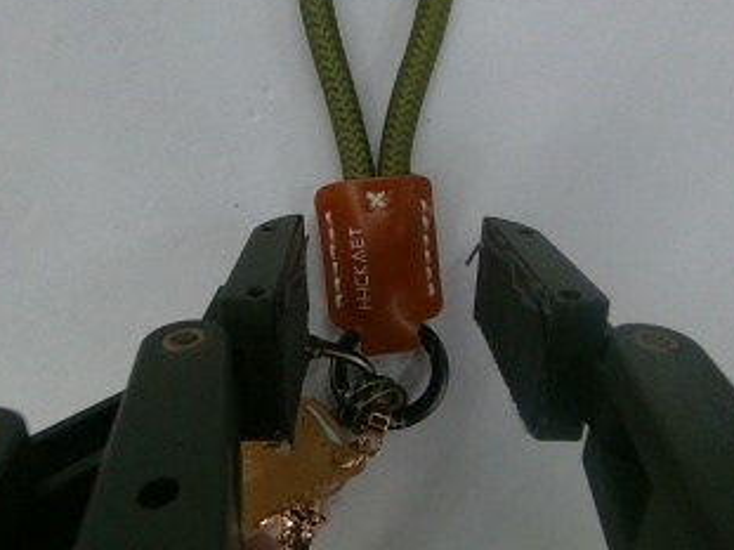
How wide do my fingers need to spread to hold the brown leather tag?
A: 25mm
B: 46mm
A
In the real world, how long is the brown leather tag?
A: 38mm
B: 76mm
A
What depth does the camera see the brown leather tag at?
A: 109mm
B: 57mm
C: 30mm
A
